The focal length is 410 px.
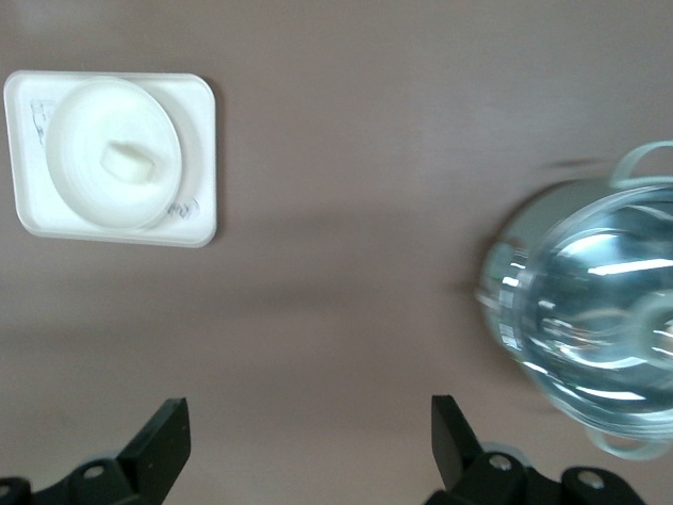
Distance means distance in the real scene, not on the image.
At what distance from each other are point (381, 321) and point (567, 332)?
0.220 meters

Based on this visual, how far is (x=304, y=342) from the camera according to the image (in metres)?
0.571

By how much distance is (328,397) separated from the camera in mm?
581

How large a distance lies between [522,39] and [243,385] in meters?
0.569

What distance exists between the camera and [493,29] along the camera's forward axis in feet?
1.513

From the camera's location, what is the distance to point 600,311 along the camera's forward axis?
0.404 m

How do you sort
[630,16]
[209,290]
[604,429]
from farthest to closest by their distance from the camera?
[209,290], [630,16], [604,429]

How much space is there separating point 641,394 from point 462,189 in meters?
0.282

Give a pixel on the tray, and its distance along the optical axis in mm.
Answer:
(202, 157), 541 mm

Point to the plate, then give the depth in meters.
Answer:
(80,136), 0.564 meters

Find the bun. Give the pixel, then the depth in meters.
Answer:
[131, 159], 0.524 meters

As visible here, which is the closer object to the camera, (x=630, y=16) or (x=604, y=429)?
(x=604, y=429)

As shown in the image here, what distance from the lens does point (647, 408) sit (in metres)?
0.400

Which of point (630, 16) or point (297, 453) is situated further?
point (297, 453)

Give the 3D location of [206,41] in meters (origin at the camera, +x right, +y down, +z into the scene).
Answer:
(-0.164, -0.265, 0.515)

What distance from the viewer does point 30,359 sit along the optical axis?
65.2 centimetres

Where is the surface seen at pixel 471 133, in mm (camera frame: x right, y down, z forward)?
(159, -140, 485)

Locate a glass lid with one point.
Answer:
(590,316)

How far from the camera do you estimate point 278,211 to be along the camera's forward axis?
1.778ft

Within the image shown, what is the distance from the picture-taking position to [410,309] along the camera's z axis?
53.8 centimetres

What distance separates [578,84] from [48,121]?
0.681 m
